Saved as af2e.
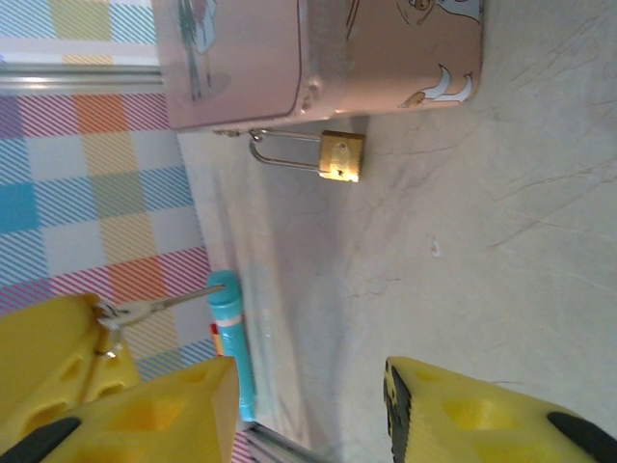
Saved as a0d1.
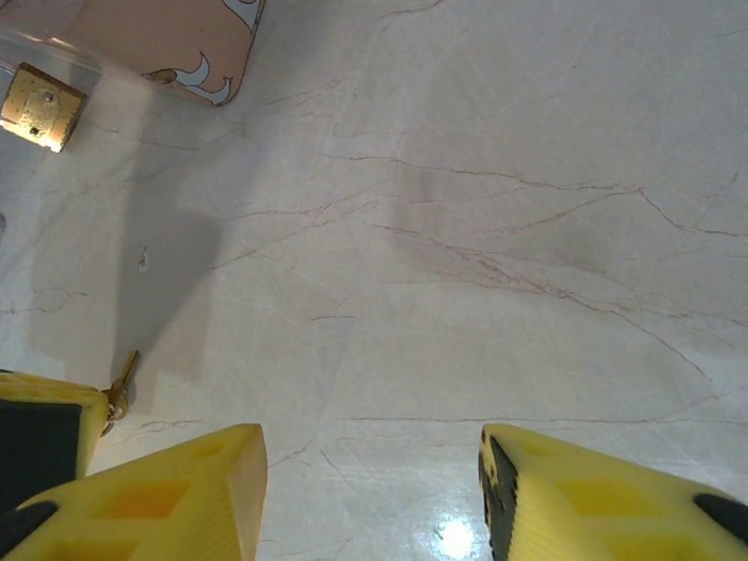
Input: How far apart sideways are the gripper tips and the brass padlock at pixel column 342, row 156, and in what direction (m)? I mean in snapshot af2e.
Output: right 0.021 metres
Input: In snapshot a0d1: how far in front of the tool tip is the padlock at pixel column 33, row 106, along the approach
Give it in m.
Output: 0.145 metres
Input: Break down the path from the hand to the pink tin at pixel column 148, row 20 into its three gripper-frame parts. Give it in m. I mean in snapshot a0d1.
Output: left 0.066 metres / up 0.076 metres / forward 0.093 metres
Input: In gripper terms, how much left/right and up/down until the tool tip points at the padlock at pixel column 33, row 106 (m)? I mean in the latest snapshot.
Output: left 0.143 metres / up 0.044 metres
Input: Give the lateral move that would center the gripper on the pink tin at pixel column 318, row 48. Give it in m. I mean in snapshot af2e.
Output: right 0.003 metres
